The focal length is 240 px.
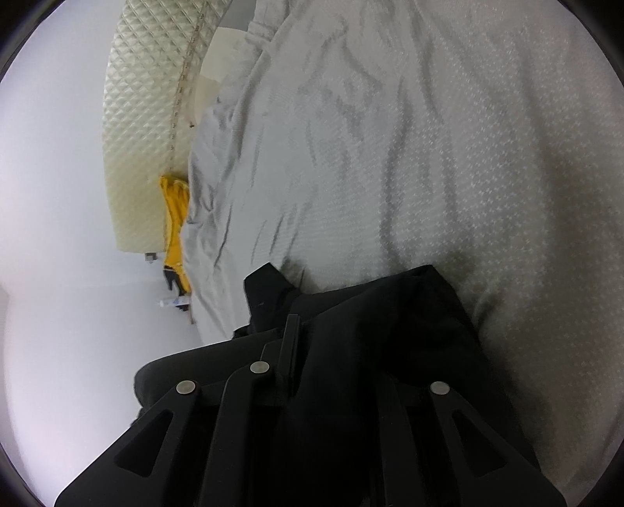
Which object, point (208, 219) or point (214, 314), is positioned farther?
point (214, 314)

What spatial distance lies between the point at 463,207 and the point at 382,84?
0.416ft

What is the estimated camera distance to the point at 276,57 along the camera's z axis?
11.50 inches

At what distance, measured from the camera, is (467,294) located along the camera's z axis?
124mm

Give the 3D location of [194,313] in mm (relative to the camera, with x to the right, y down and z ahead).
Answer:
(-631, 286, 1193)

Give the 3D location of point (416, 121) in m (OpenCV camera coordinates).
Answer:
(0.080, -0.104, 0.143)

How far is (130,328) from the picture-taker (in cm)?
138.8

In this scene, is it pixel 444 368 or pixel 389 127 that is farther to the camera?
pixel 389 127

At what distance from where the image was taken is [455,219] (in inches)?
5.21

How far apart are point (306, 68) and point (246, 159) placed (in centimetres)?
22.5

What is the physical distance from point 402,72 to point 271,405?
23.0 centimetres

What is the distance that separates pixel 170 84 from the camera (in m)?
0.650

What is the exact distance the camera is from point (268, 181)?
0.353m

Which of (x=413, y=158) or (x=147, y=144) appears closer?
(x=413, y=158)

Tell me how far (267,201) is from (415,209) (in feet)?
0.845

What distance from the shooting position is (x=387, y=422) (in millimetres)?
55

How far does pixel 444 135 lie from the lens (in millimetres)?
127

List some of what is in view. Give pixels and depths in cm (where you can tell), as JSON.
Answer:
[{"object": "black jacket", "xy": [382, 311]}, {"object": "white cover", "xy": [428, 155], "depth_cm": 14.2}]
